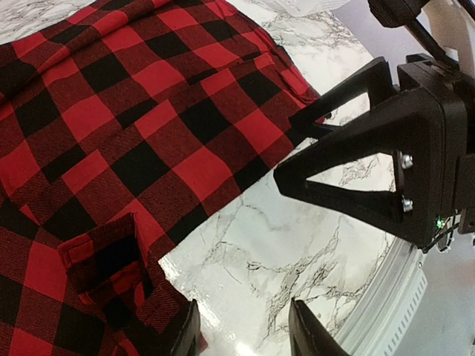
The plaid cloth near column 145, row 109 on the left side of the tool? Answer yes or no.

Yes

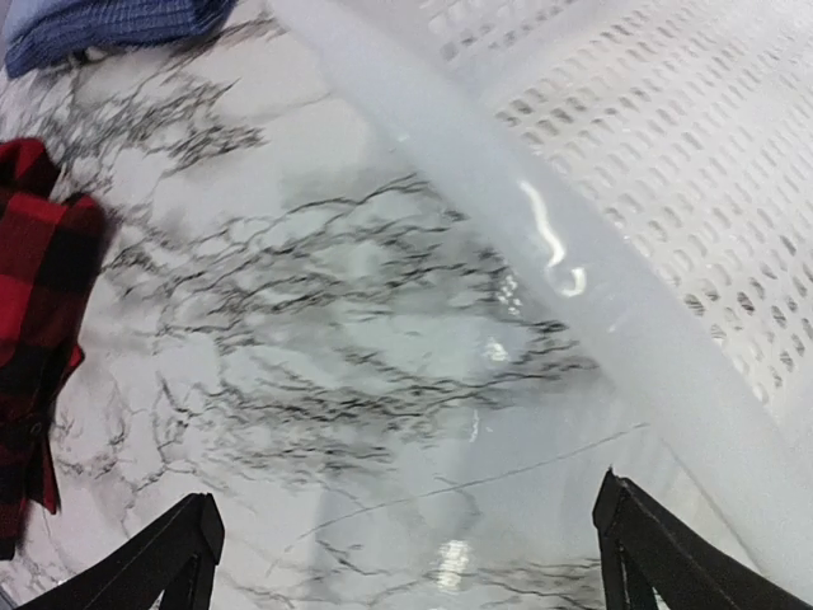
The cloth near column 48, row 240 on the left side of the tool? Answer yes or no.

Yes

